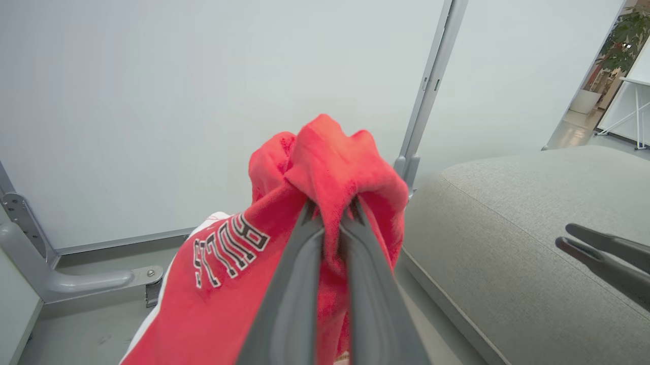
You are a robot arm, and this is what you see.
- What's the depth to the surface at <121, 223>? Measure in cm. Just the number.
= 56.3
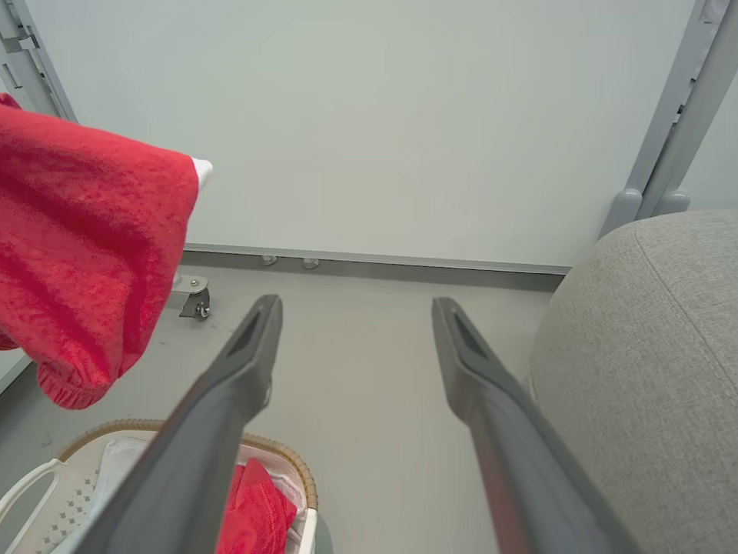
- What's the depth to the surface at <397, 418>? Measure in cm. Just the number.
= 57.3
